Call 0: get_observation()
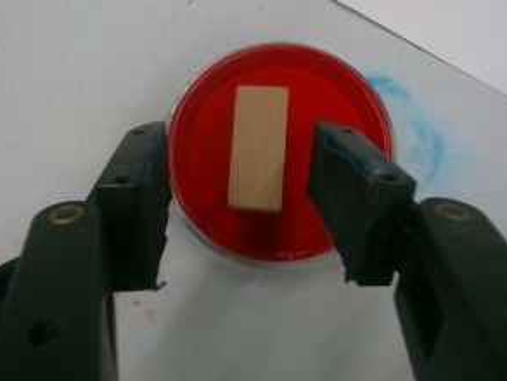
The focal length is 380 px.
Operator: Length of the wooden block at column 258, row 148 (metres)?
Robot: 0.035
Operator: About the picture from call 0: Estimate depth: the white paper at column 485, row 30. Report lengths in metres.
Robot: 0.141
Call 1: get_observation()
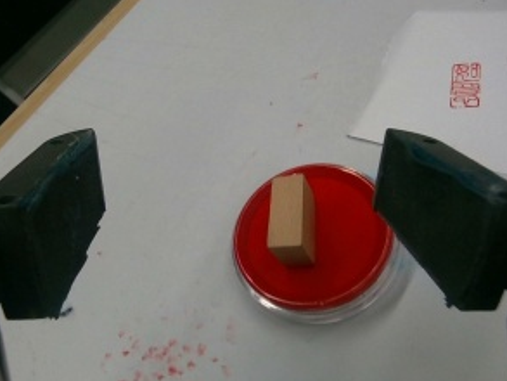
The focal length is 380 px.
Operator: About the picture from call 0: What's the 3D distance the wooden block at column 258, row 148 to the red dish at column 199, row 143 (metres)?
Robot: 0.033
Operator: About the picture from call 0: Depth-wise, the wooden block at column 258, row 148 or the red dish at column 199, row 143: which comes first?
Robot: wooden block
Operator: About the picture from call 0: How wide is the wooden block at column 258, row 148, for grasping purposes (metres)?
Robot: 0.014
